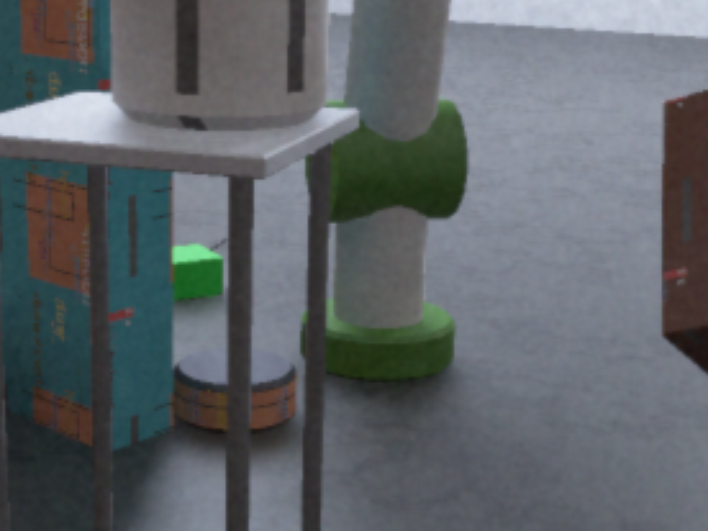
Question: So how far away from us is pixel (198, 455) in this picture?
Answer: Roughly 85.8 centimetres

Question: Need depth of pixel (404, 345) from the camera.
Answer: Roughly 99.6 centimetres

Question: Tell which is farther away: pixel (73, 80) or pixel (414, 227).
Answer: Pixel (414, 227)

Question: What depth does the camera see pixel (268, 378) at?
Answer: Roughly 90.0 centimetres

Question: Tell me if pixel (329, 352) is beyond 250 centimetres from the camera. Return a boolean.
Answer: False

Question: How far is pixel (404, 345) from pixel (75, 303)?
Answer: Roughly 26.1 centimetres

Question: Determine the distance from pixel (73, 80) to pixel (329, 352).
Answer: Roughly 30.5 centimetres

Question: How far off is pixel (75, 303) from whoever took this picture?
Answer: Roughly 84.8 centimetres

